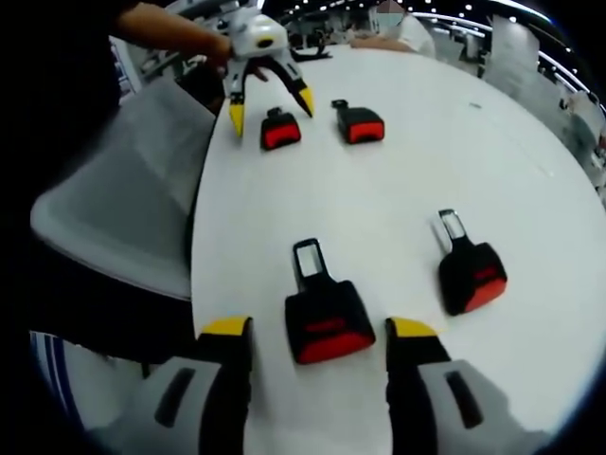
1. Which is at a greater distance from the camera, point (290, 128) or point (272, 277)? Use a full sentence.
Of point (290, 128) and point (272, 277), the one farther from the camera is point (290, 128).
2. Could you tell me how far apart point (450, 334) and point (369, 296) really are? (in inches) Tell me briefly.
The straight-line distance between point (450, 334) and point (369, 296) is 2.9 in.
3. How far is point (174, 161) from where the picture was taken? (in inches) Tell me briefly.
Measured from the camera, point (174, 161) is 9.6 in away.
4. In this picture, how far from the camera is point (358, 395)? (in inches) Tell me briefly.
The scene depth at point (358, 395) is 3.9 in.
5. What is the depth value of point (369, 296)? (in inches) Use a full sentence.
The estimated depth of point (369, 296) from the camera is 5.4 in.
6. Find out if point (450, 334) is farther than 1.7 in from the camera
Yes.
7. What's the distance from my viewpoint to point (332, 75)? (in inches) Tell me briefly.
In camera coordinates, point (332, 75) has a depth of 17.6 in.
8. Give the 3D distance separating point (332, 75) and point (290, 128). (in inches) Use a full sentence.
The vector from point (332, 75) to point (290, 128) has a length of 15.7 in.
